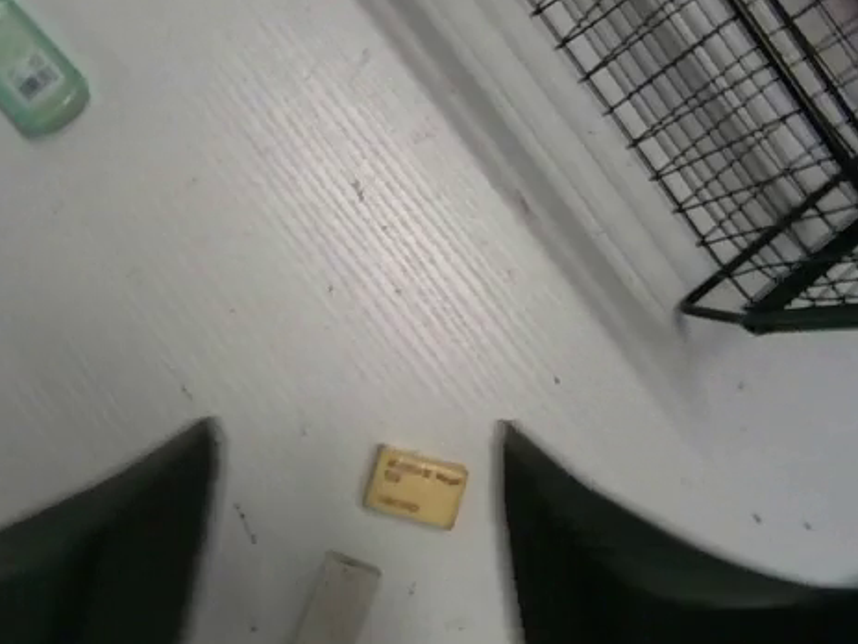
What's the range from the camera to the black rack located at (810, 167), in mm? The camera is 278 mm from the black rack located at (810, 167).
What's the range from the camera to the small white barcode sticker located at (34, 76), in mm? The camera is 237 mm from the small white barcode sticker located at (34, 76).
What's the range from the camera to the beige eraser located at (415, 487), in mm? The camera is 252 mm from the beige eraser located at (415, 487).
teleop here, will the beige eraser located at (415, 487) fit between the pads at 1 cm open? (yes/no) No.
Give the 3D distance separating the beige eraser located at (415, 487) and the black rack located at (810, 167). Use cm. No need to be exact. About 20 cm apart.
